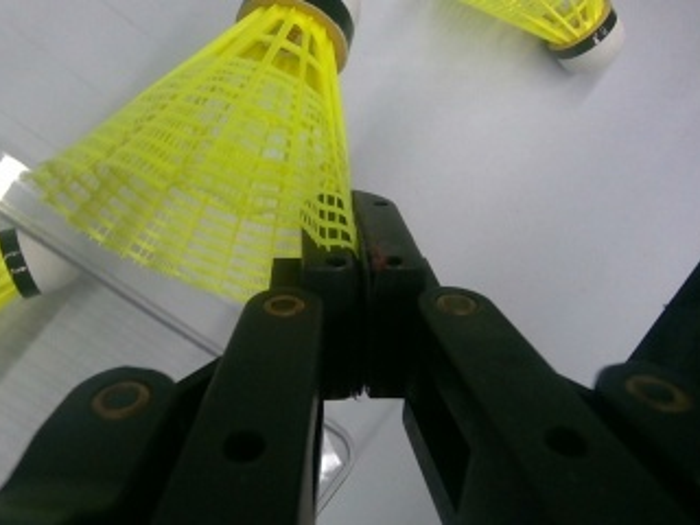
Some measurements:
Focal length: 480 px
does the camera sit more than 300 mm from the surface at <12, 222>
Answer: No
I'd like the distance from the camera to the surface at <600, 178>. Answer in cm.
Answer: The camera is 24.0 cm from the surface at <600, 178>.
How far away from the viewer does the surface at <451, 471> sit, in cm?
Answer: Roughly 7.4 cm.
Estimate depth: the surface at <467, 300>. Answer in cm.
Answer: Its depth is about 8.3 cm.
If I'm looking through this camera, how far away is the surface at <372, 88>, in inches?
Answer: Depth: 8.3 in.
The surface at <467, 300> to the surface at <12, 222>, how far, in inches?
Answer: I'd say 7.4 in.
